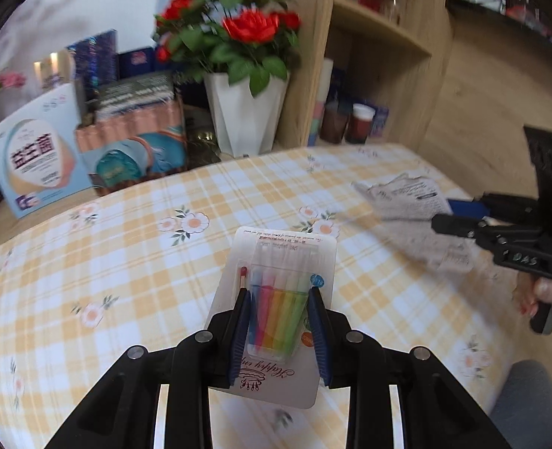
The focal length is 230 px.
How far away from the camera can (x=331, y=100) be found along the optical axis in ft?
2.45

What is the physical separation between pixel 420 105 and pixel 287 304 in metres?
0.77

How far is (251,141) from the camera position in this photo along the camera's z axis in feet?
1.48

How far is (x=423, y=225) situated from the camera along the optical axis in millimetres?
184

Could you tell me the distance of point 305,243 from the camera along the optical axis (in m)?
0.14

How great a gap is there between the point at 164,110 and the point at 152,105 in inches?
4.64

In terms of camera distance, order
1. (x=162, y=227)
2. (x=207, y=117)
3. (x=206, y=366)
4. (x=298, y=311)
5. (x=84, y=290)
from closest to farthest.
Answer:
(x=206, y=366)
(x=298, y=311)
(x=84, y=290)
(x=162, y=227)
(x=207, y=117)

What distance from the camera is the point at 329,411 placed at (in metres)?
0.15

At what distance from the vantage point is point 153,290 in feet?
0.70

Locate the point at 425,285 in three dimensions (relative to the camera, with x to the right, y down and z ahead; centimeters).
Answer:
(20.2, 8.1, 25.5)

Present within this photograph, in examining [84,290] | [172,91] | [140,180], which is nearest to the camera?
[84,290]

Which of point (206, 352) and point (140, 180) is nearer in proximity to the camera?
point (206, 352)

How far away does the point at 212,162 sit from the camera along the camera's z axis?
1.509 ft

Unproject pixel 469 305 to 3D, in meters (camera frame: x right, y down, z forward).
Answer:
(0.283, 0.115, 0.232)

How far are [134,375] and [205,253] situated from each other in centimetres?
21.2

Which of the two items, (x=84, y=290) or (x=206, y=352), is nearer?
(x=206, y=352)

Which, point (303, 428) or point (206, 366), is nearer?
point (206, 366)

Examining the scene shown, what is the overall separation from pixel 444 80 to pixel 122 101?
3.069ft

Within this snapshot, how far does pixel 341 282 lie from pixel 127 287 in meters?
0.24

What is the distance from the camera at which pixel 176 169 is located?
0.39 meters

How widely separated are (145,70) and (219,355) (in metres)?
0.63

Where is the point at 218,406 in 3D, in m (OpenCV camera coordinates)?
(-0.048, 0.150, 0.143)

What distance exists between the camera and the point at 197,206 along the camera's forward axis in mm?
316
